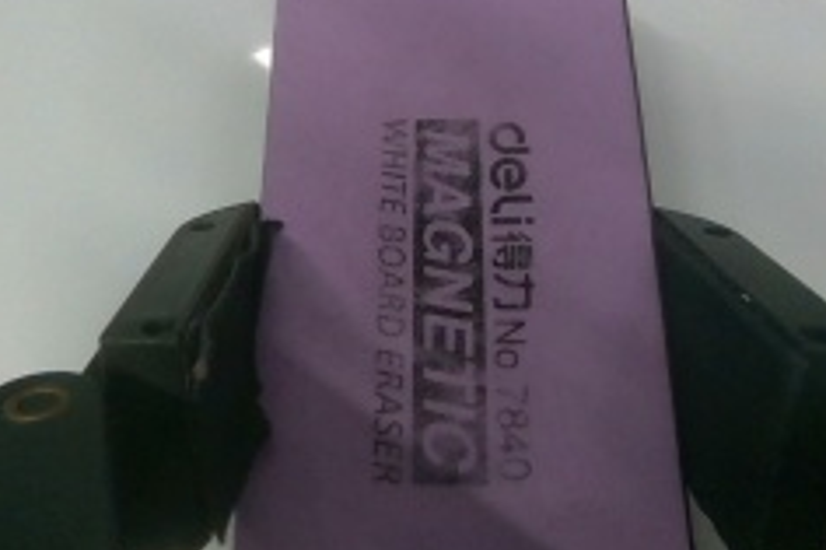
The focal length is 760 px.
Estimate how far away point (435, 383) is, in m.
0.079
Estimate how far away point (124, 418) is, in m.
0.068
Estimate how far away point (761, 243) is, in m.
0.120
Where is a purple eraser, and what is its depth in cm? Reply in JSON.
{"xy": [463, 520], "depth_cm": 7.5}
